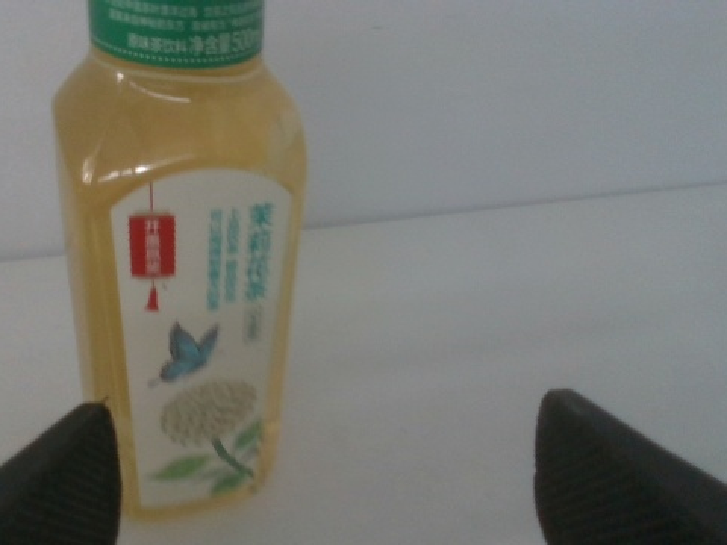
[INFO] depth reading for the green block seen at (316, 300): Can't see any green block.
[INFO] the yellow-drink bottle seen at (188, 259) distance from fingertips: 3 inches.
